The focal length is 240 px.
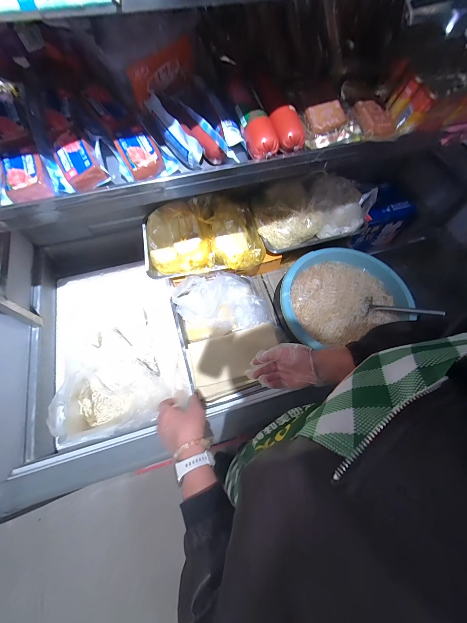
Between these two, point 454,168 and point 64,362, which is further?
point 454,168

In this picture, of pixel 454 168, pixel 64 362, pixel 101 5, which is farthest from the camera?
pixel 454 168

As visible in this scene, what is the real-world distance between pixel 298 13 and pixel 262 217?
452 millimetres

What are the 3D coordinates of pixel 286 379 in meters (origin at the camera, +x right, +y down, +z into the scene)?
(0.104, 0.134, 0.480)

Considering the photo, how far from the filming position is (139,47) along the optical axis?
1.367 ft

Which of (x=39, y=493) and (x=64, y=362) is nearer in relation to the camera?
(x=39, y=493)

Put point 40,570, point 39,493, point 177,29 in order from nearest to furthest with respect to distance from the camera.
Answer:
point 177,29 < point 39,493 < point 40,570

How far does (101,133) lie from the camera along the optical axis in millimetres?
475

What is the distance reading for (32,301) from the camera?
30.07 inches

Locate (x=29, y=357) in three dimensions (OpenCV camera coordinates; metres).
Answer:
(-0.592, 0.133, 0.708)

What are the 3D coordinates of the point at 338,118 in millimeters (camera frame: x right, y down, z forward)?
(217, -397, 503)

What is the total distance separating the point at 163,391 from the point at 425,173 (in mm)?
1210

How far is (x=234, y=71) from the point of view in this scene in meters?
0.510

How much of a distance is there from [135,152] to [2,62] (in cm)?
37.6

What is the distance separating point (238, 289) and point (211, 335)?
6.81 inches

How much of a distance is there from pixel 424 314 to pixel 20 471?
1061 mm

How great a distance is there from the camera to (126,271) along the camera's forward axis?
931 mm

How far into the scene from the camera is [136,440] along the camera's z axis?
0.572m

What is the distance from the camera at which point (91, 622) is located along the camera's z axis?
1039mm

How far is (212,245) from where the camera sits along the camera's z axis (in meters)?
0.785

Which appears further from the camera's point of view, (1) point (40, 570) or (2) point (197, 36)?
(1) point (40, 570)

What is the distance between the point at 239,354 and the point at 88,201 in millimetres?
515

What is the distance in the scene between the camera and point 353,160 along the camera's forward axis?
1.787 feet
